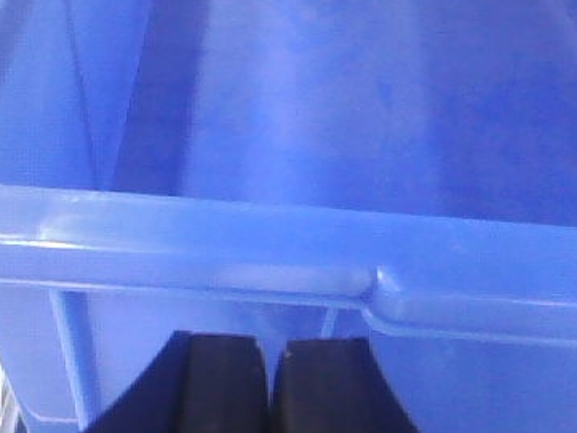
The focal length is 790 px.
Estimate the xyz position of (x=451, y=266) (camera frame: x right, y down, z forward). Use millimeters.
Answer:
(37, 11, 182)

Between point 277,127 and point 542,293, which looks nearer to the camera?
point 542,293

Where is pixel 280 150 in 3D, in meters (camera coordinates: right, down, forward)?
(-0.004, -0.036, 0.426)

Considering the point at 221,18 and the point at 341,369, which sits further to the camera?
the point at 221,18

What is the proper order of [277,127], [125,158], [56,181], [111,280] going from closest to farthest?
[111,280], [56,181], [125,158], [277,127]

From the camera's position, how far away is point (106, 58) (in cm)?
37.4

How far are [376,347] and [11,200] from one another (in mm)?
100

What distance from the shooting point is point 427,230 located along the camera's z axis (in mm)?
187

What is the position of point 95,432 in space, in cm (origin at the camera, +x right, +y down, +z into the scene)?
(-2.2, 2.4, 8.9)

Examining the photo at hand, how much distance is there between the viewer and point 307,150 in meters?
0.429

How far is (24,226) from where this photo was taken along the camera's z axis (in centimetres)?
17.5

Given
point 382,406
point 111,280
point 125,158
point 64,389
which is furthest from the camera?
point 125,158

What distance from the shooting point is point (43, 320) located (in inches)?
8.40

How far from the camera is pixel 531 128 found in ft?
1.520

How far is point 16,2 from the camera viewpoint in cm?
23.8

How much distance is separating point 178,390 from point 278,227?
0.277ft

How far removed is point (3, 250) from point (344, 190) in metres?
0.257

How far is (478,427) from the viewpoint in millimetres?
256

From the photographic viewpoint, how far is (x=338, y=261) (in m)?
0.179

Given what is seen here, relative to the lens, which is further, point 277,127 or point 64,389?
point 277,127

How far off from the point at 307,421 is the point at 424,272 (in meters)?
0.089
